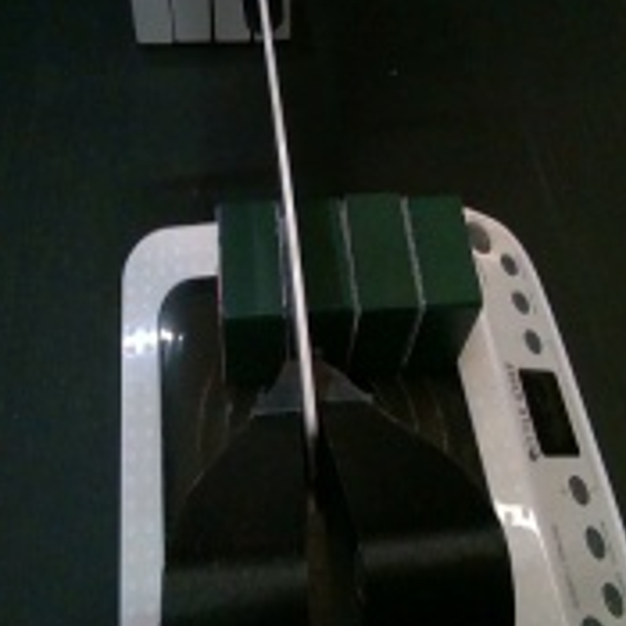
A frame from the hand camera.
Tell me the distance from the camera to the white kitchen scale at (534, 388).
(A) 0.227 meters
(B) 0.112 meters

A

Point (513, 456) or the dark green sushi roll at (355, 295): which one is farther away from the camera?
(A) the dark green sushi roll at (355, 295)
(B) point (513, 456)

B

does point (141, 69) sit closer to the lens than point (94, 223) does
(A) Yes
(B) No

B

I need the actual distance from the white kitchen scale at (534, 388) to the dark green sushi roll at (355, 295), not the on-screen one.
(A) 0.045 meters
(B) 0.094 meters

B

How far is point (141, 69) from point (531, 380)?
(A) 0.234 meters
(B) 0.391 meters

A

dist point (302, 152) to point (198, 180)?
(A) 0.035 meters
(B) 0.087 meters
(C) 0.056 meters
(D) 0.023 meters

C

Give me the depth of point (531, 380).
(A) 0.414 meters
(B) 0.229 meters

B

